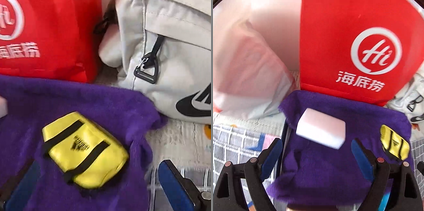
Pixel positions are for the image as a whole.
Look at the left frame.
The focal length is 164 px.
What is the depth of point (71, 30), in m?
0.183
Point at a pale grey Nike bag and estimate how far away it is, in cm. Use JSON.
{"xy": [202, 63], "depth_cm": 15.7}
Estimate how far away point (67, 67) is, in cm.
23.3
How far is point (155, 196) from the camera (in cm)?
17.4
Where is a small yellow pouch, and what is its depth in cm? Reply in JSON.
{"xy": [85, 150], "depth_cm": 19.0}
